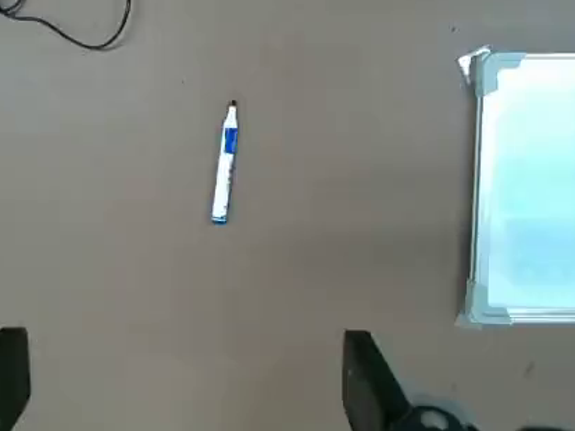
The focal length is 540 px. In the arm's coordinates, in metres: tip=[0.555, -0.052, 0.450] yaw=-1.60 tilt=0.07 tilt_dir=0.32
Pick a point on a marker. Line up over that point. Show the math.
Marker: at (222, 166)
Spot straight below the gripper: (226, 183)
Error right in the image ≈ -0.004 m
Error up in the image ≈ 0.019 m
Image right, in the arm's axes = (cos(yaw), sin(yaw)) = (cos(-1.60), sin(-1.60)) = (-0.029, -1.000)
Image up, in the arm's axes = (-sin(yaw), cos(yaw)) = (1.000, -0.029)
Move = error right * image right + error up * image up = -0.004 * (-0.029, -1.000) + 0.019 * (1.000, -0.029) = (0.019, 0.003) m
New position = tip + move = (0.555, -0.052) + (0.019, 0.003) = (0.574, -0.049) m
Distance to move = sqrt(0.019^2 + 0.003^2) = 0.019 m
Lined up before moving (within 0.02 m)? 0.019 < 0.02, so yes
